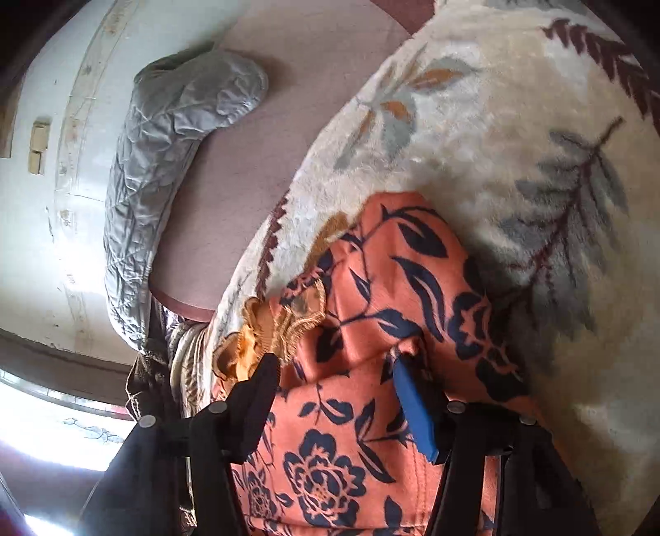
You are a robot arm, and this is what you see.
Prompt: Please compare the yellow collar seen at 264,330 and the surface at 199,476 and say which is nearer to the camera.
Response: Pretty sure it's the surface at 199,476.

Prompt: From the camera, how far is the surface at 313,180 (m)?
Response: The surface at 313,180 sits about 0.244 metres away.

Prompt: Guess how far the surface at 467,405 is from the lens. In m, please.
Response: Close to 0.074 metres.

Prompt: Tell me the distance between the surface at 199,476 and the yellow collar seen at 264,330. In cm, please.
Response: They're about 18.5 centimetres apart.

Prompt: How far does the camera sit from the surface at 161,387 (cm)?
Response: That's 55.5 centimetres.

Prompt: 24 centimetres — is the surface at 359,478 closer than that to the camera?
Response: Yes.

